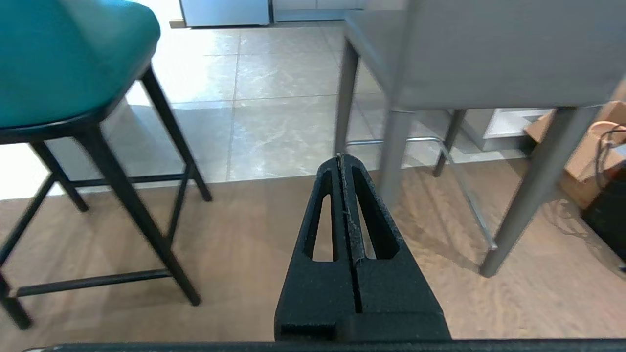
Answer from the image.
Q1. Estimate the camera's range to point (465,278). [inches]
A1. 34.5 inches

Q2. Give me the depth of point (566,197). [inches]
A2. 43.6 inches

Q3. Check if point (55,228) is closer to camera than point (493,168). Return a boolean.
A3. true

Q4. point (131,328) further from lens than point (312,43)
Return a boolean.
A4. false

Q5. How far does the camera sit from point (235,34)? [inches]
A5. 88.8 inches

